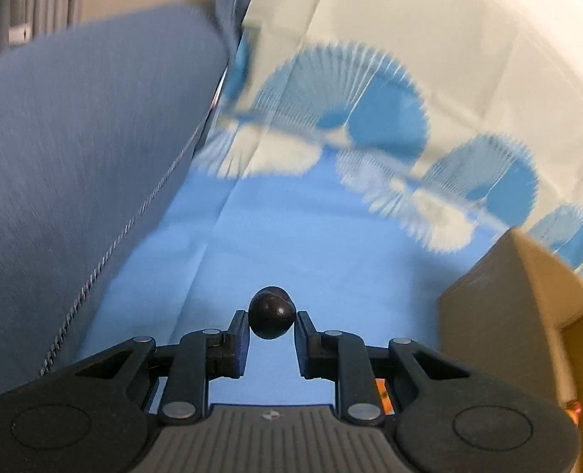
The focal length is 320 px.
Q: Please identify which of the blue cloth at column 324, row 281 and the grey-blue cushion at column 70, row 150 is nearest the camera.
A: grey-blue cushion
Q: Please identify which of the small dark round fruit at column 271, row 313 and the spot at column 308, row 28 is nearest the camera.
A: small dark round fruit at column 271, row 313
Q: Please identify which of the spot at column 192, row 130 and the spot at column 512, row 153 is nearest the camera.
A: spot at column 192, row 130
Q: Please identify which of the spot at column 30, row 160 and the spot at column 115, row 329 is nearest the camera.
A: spot at column 30, row 160
Q: Please identify which of the spot at column 442, row 47 and the spot at column 471, row 326 is nearest the camera.
A: spot at column 471, row 326
